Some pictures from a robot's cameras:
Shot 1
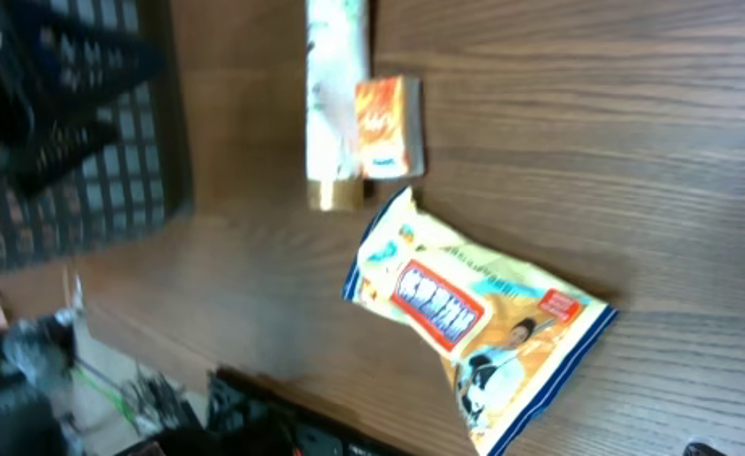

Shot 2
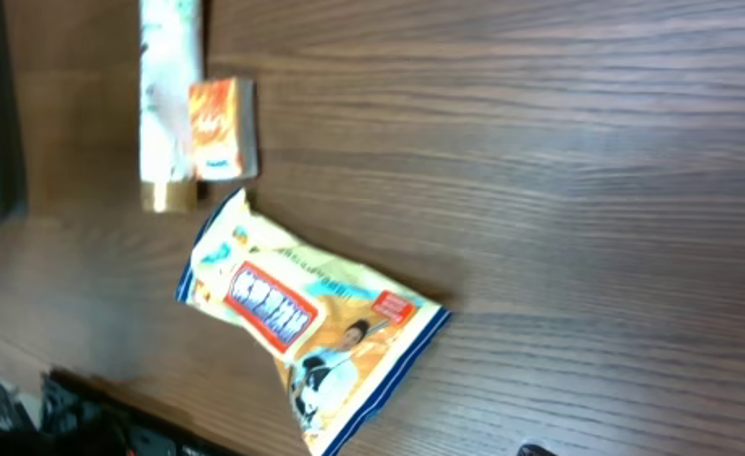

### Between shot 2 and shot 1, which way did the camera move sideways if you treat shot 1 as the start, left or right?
right

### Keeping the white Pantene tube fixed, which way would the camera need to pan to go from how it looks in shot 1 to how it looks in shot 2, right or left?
right

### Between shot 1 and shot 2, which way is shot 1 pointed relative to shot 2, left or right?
left

